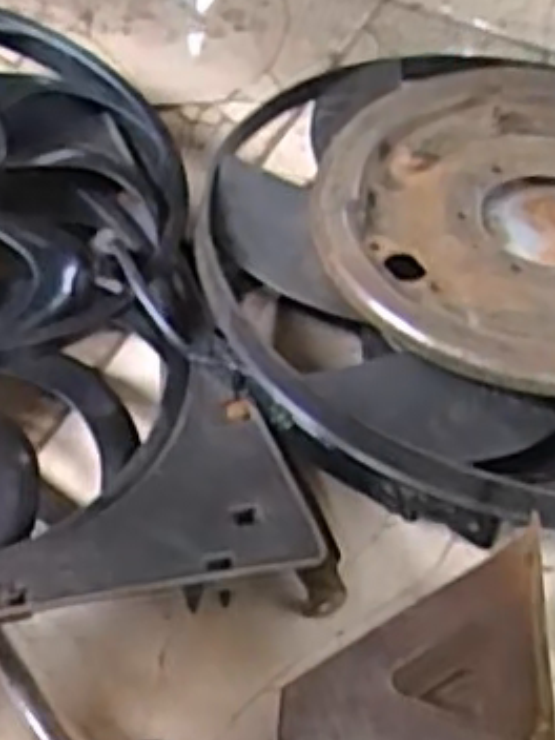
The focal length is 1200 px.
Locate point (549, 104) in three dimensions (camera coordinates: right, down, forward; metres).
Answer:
(0.179, -0.174, 0.801)

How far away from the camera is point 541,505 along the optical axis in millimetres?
629

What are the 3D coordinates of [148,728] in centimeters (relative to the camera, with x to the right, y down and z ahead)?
(-7.0, 19.3, 63.9)

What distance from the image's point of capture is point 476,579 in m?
0.62

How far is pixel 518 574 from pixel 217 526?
0.550ft

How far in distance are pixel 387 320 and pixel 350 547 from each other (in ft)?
0.46

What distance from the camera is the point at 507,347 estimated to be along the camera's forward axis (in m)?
0.67

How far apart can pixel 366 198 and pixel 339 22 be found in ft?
1.07

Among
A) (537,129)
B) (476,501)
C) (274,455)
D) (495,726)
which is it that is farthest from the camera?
(537,129)

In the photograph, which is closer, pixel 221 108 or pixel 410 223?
pixel 410 223

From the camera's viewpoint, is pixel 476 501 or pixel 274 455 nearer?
pixel 476 501

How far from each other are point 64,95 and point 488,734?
0.54 meters

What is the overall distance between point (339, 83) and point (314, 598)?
385 millimetres

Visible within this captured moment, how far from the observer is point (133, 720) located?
0.65 m

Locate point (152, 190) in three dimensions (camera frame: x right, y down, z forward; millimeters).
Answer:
(-86, -123, 845)

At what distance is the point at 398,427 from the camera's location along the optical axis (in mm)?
666

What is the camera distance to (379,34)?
40.74 inches

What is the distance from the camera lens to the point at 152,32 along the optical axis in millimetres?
1013

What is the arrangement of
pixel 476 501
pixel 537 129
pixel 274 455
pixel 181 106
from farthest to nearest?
pixel 181 106, pixel 537 129, pixel 274 455, pixel 476 501

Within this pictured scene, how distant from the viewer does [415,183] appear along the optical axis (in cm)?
76.6

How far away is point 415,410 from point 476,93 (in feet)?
0.82

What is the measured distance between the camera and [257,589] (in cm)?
69.9
